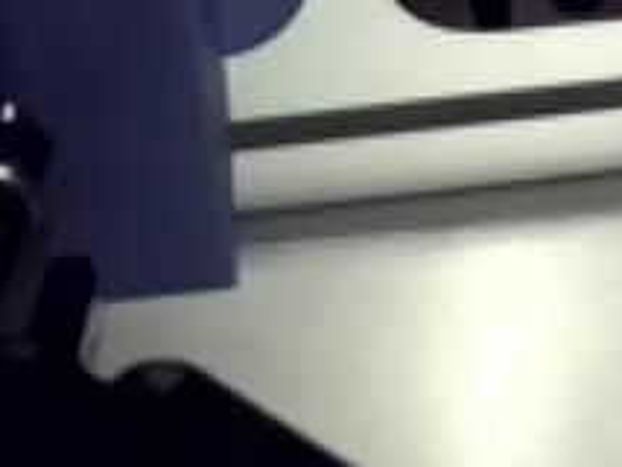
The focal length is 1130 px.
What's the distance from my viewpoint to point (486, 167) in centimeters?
~28.3 centimetres
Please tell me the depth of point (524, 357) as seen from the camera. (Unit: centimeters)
~31.2 centimetres
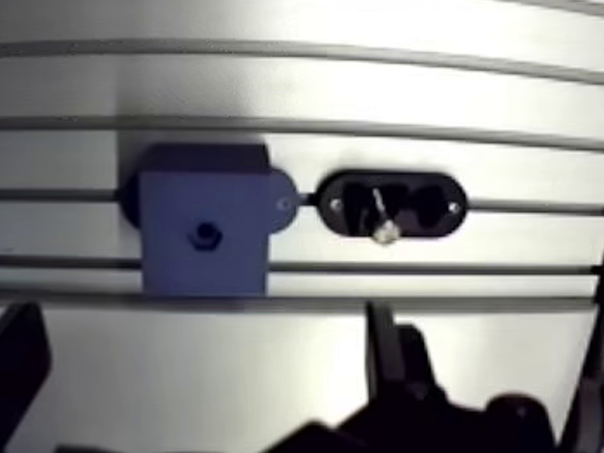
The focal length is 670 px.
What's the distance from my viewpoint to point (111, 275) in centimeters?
~45.6 centimetres
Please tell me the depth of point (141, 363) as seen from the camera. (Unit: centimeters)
~46.8 centimetres
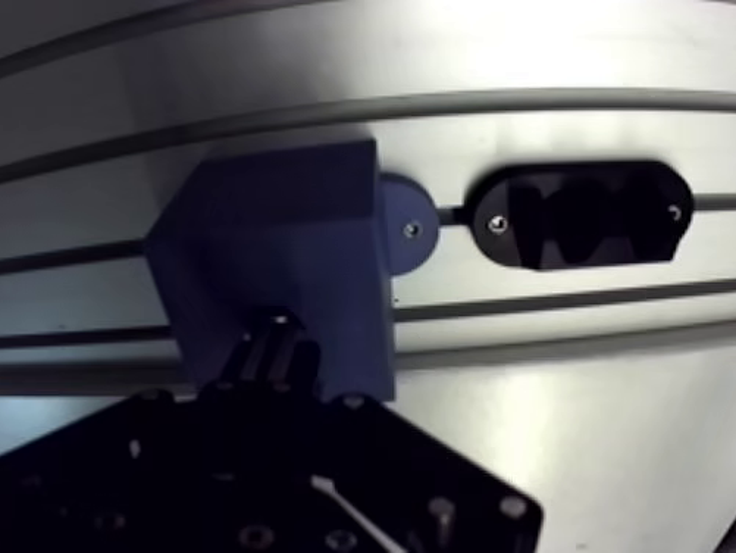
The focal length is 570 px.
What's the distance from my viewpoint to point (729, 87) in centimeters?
~19.9 centimetres
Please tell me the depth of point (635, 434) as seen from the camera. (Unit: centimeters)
~29.7 centimetres
